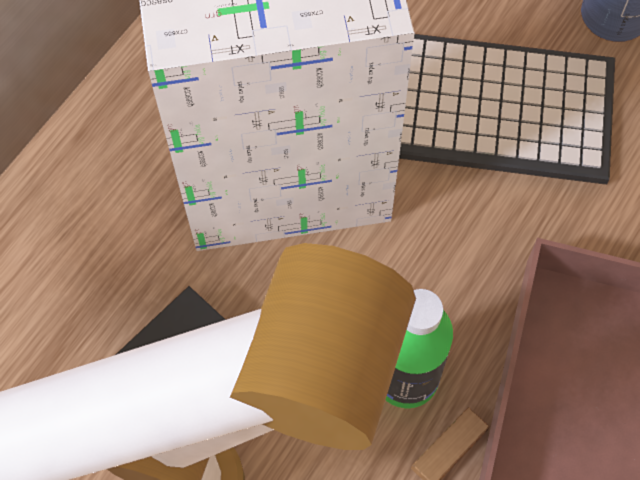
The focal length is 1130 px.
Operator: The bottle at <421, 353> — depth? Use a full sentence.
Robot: From the viewpoint of this photo, the bottle at <421, 353> is 826mm away.
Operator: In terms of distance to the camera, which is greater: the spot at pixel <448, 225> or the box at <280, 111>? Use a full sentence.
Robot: Of the spot at pixel <448, 225> and the box at <280, 111>, the more distant from the viewpoint is the spot at pixel <448, 225>.
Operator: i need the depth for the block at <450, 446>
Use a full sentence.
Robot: The distance between the lens and the block at <450, 446> is 912mm.
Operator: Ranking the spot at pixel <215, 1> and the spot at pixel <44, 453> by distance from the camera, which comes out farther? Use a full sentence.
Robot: In this photo, of the spot at pixel <215, 1> and the spot at pixel <44, 453>, the more distant one is the spot at pixel <215, 1>.
